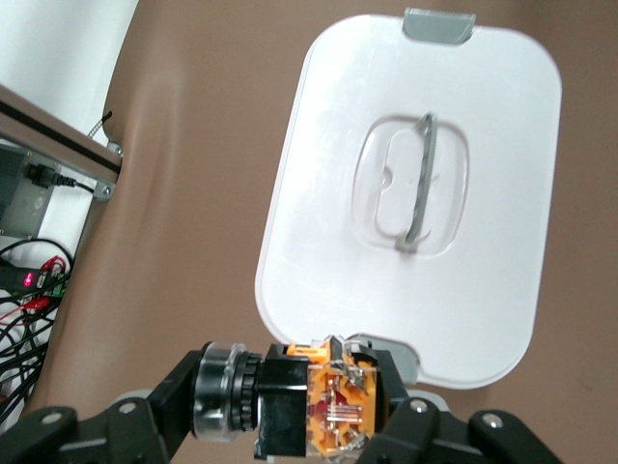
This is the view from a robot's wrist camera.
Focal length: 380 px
Operator: How far is the orange switch seen at (309, 406) from me, looking through this camera? Roughly is fine.
Robot: around 12 cm
Operator: Point (568, 33) further away than point (411, 140)? Answer yes or no.
Robot: yes
Operator: Which one is farther, camera-wise: point (273, 27) or point (529, 246)?
Robot: point (273, 27)
Operator: From the camera's point of view, is point (589, 99) more than 90 cm away? Answer yes or no.
Robot: no
Operator: How far apart are the orange switch seen at (309, 406) and point (509, 417) in real space, point to point? Roughly is fine.
Robot: around 6 cm
Operator: depth from camera for point (131, 103)
Roughly is fine.
Robot: around 54 cm
